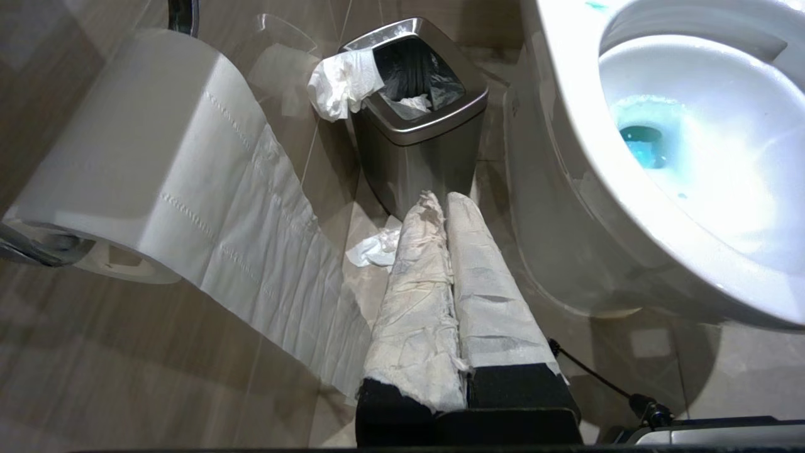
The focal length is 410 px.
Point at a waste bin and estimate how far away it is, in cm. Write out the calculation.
Location: (414, 145)
Edge pixels: (355, 135), (487, 91)
Size in pixels = sqrt((487 - 355)**2 + (135 - 91)**2) = 139 px
Physical size ~ 22.4 cm
Depth = focal length * physical size / size in pixels = 410 * 22.4 / 139 = 66.1 cm
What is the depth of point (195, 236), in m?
0.172
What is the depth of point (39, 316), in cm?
20.1
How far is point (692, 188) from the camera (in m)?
0.550
